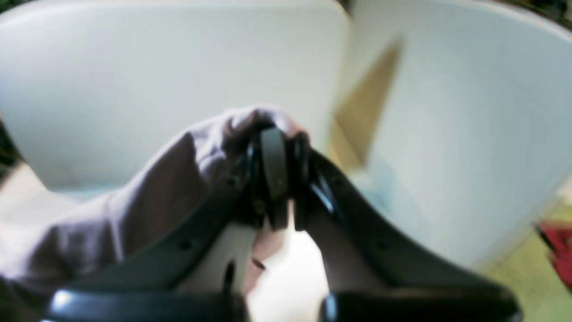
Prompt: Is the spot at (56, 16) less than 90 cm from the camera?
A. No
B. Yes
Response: B

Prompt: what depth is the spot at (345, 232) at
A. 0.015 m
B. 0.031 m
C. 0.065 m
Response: C

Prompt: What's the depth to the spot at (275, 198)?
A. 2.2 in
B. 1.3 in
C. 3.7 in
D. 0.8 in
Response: C

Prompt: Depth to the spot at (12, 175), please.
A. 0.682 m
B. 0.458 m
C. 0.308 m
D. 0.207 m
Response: A

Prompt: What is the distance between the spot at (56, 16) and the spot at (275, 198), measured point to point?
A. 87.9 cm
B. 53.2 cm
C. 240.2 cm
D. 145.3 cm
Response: B

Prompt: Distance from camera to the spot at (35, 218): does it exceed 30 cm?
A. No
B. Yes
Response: B

